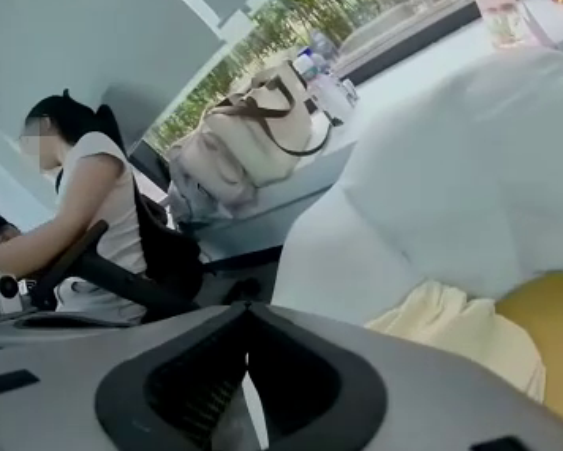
1. Find the depth of the spot at pixel x=312, y=255. [centimetres] Use a full sentence.
Measured from the camera, the spot at pixel x=312, y=255 is 44cm away.
2. Say which is nearer to the lens: the spot at pixel x=343, y=79 or the spot at pixel x=369, y=236. Use a full sentence.
Weighing the spot at pixel x=343, y=79 against the spot at pixel x=369, y=236 for camera distance, the nearer is the spot at pixel x=369, y=236.
3. Guess how far the spot at pixel x=323, y=228 is from the lens. [centimetres] Use a full sentence.
The distance between the camera and the spot at pixel x=323, y=228 comes out to 44cm.
